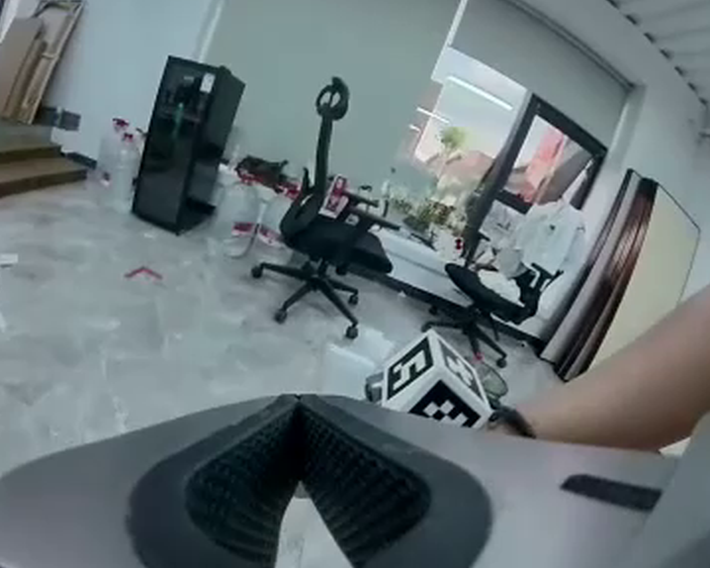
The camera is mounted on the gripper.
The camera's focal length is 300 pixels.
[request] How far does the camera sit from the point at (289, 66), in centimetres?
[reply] 187.7 cm
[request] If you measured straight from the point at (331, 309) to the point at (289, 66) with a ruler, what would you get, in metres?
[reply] 1.835 m
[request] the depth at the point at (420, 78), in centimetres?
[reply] 200.0 cm
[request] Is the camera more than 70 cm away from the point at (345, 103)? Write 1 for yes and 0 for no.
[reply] 1
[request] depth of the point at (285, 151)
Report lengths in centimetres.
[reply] 215.0 cm
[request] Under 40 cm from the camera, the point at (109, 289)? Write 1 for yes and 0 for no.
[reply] 0
